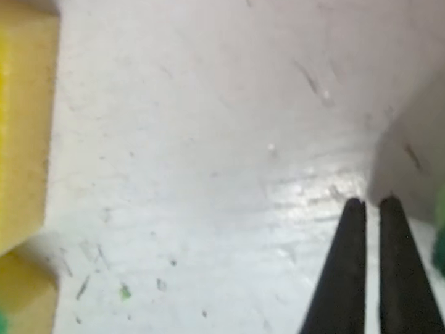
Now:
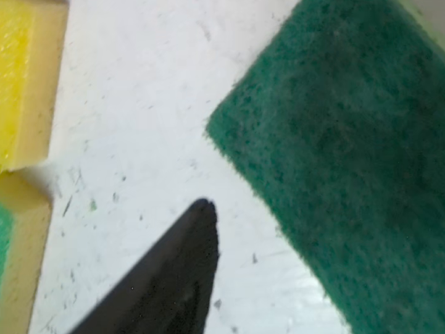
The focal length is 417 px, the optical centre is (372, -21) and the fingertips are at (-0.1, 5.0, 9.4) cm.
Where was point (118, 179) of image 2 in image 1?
[164, 262]
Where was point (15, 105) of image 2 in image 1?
out of view
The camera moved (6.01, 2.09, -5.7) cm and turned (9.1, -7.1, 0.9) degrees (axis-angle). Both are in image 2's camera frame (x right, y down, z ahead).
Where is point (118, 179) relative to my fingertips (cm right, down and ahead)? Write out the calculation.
Same point in image 1: (164, 262)
Lens distortion: small
Without the rotation = (164, 262) rotated by (-9.1, 7.1, -0.9) degrees = (208, 354)
Shift in y = 354 - 179 = 175 px
Pixels from centre = 354 - (-21) = 375 px
Depth = (focal length * move down - pixels from centre * move ahead) / shift = (417 * 2.09 - 375 * (-5.7)) / 175 = (871.53 - (-2137.5)) / 175 = 3009.03 / 175 = 17.2 cm
Right of the camera ≈ -10.5 cm
Down from the camera ≈ 7.7 cm
Offset = (right, down, depth) - fingertips = (-10.5, 7.7, 17.2) - (-0.1, 5.0, 9.4) = (-10.4, 2.7, 7.8) cm
Between the fingers? no
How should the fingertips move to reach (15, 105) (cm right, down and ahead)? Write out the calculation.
Same point in image 1: out of view, so can't triangulate
Depth by eye ≈ 17.4 cm
Right of the camera ≈ -14.9 cm
Down from the camera ≈ 4.9 cm
Offset = (right, down, depth) - fingertips = (-14.9, 4.9, 17.4) - (-0.1, 5.0, 9.4) = (-14.8, -0.1, 8.0) cm
Between the fingers? no
